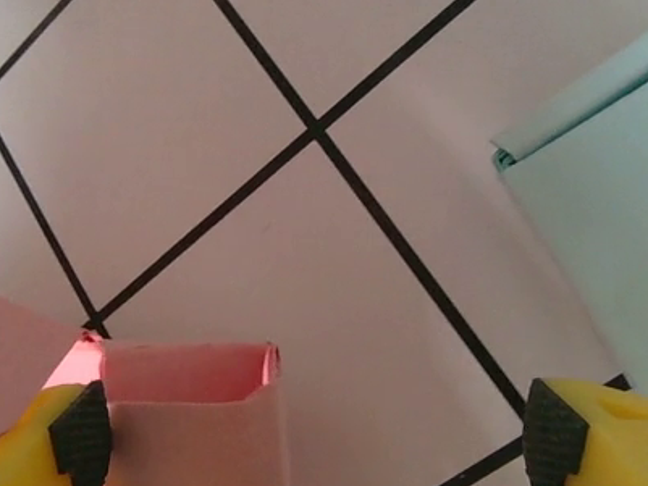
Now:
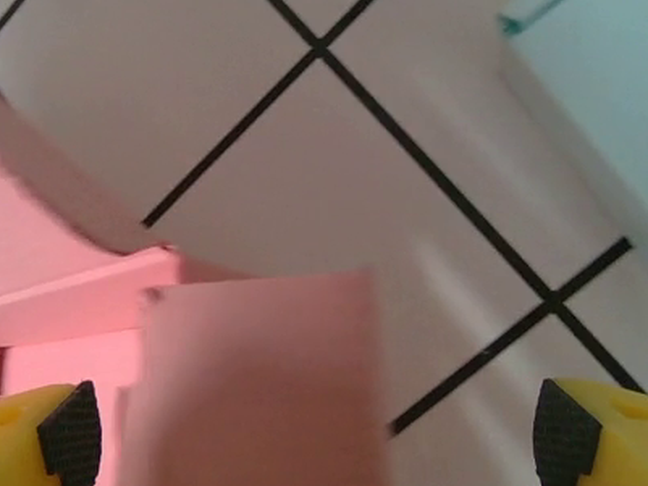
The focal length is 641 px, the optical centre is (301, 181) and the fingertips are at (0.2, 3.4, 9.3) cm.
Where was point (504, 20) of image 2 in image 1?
[497, 148]
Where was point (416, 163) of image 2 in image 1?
[405, 265]
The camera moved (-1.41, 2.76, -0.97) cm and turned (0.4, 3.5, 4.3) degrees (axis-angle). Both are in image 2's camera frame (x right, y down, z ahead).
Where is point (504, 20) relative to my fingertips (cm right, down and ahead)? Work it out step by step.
In image 1: (497, 148)
Lens distortion: small
Without the rotation = (497, 148) rotated by (-0.4, -3.5, -4.3) degrees = (452, 140)
Parallax in y = 140 - 20 = 120 px
Pixels from centre = 140 - 181 = -41 px
Depth = (focal length × move down - pixels from centre × move ahead) / parallax = (641 × 2.76 - (-41) × (-0.97)) / 120 = (1769.16 - 39.77) / 120 = 1729.39 / 120 = 14.4 cm
Right of the camera = (x - centre x) × depth / focal length = (504 - 301) × 14.4 / 641 = 4.6 cm
Down from the camera = (y - centre y) × depth / focal length = (20 - 181) × 14.4 / 641 = -3.6 cm
Offset = (right, down, depth) - fingertips = (4.6, -3.6, 14.4) - (0.2, 3.4, 9.3) = (4.4, -7.0, 5.1) cm
Would the fingertips close on that exact spot? no
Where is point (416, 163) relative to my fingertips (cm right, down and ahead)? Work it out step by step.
In image 1: (405, 265)
Lens distortion: small
Without the rotation = (405, 265) rotated by (-0.4, -3.5, -4.3) degrees = (371, 262)
Parallax in y = 262 - 163 = 99 px
Pixels from centre = 262 - 181 = 81 px
Depth = (focal length × move down - pixels from centre × move ahead) / parallax = (641 × 2.76 - 81 × (-0.97)) / 99 = (1769.16 - (-78.57)) / 99 = 1847.73 / 99 = 18.7 cm
Right of the camera = (x - centre x) × depth / focal length = (416 - 301) × 18.7 / 641 = 3.4 cm
Down from the camera = (y - centre y) × depth / focal length = (163 - 181) × 18.7 / 641 = -0.5 cm
Offset = (right, down, depth) - fingertips = (3.4, -0.5, 18.7) - (0.2, 3.4, 9.3) = (3.2, -3.9, 9.4) cm
Would the fingertips close on that exact spot? no
